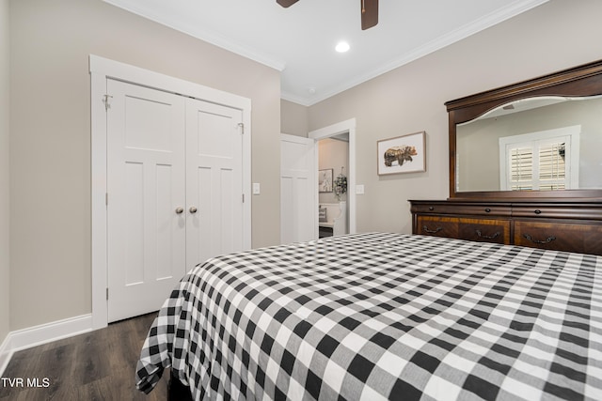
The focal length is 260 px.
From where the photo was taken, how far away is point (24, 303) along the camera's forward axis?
1.72m

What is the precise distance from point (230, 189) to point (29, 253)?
1528 millimetres

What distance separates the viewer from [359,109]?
3371 millimetres

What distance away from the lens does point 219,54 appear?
2613 mm

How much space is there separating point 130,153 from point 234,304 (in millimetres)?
1891

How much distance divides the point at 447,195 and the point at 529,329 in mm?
2246

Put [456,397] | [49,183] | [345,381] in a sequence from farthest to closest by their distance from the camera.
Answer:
[49,183]
[345,381]
[456,397]

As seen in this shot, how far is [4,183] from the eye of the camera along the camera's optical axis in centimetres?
160

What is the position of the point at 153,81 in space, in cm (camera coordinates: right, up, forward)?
(-127, 103, 221)

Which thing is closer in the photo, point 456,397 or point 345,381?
point 456,397

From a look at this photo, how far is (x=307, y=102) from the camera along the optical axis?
4086 mm

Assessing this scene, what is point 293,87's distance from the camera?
3.68 metres

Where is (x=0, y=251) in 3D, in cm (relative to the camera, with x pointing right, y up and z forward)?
(-179, -30, 153)

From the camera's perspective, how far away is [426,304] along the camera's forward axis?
2.27 ft

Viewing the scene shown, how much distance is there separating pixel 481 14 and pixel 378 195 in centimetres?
191

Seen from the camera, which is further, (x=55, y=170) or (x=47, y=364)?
(x=55, y=170)

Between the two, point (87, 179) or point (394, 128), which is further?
point (394, 128)

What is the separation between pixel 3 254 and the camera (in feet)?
5.16

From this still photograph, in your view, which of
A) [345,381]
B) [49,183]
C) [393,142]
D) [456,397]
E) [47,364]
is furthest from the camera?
[393,142]

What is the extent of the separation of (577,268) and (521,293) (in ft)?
1.81

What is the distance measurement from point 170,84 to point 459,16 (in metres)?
2.63

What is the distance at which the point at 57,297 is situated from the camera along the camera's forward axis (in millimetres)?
1821

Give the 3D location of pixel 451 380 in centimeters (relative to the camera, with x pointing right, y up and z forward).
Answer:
(24, -29, 41)
